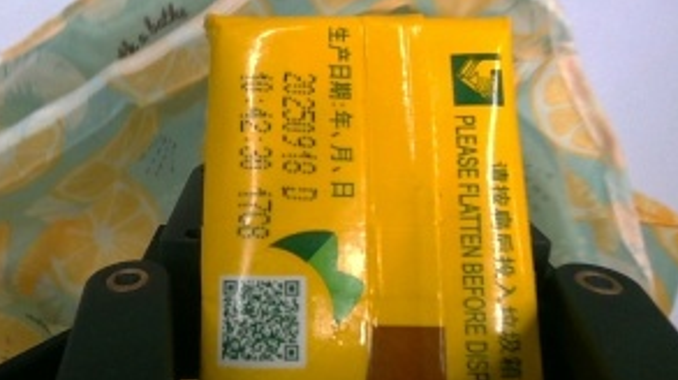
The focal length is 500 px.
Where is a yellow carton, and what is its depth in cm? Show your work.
Position in the image: (371, 334)
Edges: (204, 229), (526, 229)
Size in pixels = 526 - 204 = 322 px
Actual size: about 4.6 cm
Depth = focal length * actual size / size in pixels = 500 * 4.6 / 322 = 7.1 cm
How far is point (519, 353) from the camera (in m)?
0.07
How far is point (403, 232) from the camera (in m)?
0.07
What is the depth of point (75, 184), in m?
0.16
